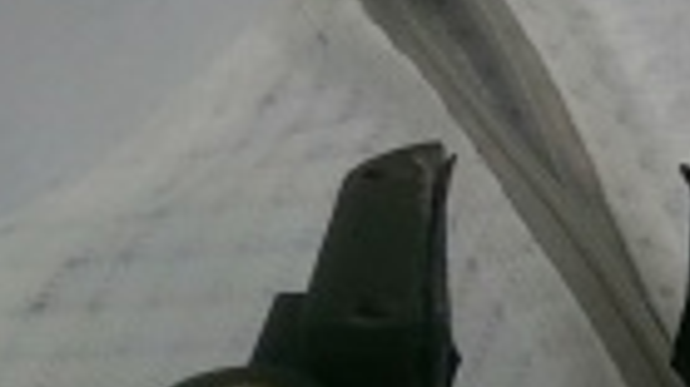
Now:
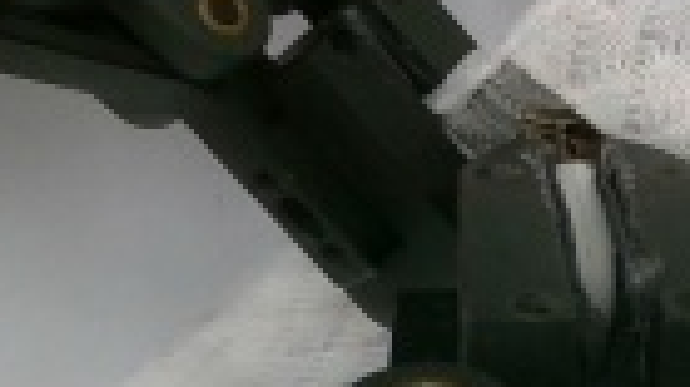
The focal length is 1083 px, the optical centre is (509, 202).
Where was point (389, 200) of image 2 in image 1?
moved
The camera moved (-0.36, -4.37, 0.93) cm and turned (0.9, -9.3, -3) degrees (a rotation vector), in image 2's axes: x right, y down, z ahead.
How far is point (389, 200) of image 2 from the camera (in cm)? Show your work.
Match in image 1: it moved, so can't triangulate
Depth by eye ≈ 12.2 cm
